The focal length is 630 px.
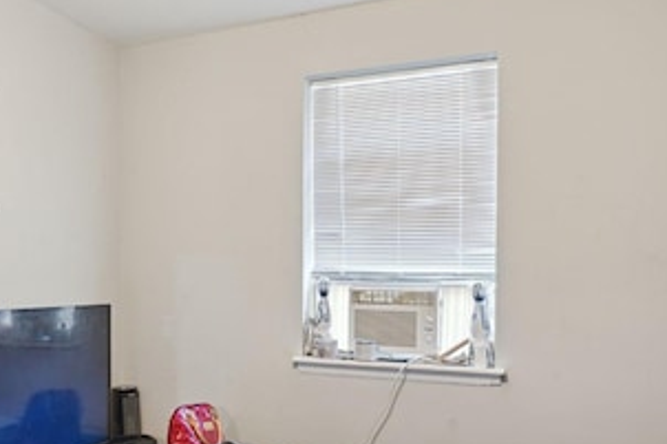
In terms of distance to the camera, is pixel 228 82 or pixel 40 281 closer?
pixel 40 281

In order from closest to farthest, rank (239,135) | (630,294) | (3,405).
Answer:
(3,405) → (630,294) → (239,135)

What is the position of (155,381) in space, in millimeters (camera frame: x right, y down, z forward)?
(-962, 859, 3230)

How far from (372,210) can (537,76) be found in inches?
34.5

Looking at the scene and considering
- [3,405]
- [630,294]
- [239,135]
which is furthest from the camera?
[239,135]

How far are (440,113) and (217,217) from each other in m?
1.17

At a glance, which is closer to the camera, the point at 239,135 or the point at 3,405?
the point at 3,405

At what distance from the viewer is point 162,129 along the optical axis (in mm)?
3329

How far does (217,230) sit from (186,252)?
213 mm

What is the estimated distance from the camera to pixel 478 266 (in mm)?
2959

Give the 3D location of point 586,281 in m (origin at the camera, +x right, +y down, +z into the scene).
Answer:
(0.98, 0.25, 2.77)

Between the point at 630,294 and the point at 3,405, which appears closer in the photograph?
the point at 3,405

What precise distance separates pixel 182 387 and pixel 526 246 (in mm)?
1793

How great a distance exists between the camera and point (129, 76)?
3412mm

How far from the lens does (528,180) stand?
2.87m

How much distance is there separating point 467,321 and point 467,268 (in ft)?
0.79

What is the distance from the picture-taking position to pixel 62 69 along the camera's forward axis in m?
2.96

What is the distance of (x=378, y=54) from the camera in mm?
3060

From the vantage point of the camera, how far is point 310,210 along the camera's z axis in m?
3.17

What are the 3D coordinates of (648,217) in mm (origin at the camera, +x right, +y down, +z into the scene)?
(1177, -2, 2722)

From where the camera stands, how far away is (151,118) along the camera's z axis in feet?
11.0

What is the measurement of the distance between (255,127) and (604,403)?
195 centimetres

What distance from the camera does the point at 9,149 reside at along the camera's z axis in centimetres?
259
